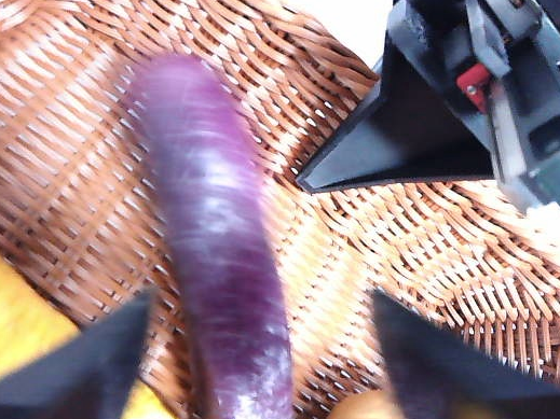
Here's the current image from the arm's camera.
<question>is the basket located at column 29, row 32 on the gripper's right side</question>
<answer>no</answer>
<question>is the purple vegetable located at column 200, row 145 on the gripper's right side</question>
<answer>no</answer>
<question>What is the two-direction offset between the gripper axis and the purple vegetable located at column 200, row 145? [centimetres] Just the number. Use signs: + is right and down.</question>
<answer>-2.1, -3.2</answer>
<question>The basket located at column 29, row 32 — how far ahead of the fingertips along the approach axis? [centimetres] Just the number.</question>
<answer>7.5</answer>
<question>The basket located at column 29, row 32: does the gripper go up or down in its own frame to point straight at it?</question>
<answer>up</answer>
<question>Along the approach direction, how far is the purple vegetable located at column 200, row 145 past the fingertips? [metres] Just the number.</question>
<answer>0.047</answer>
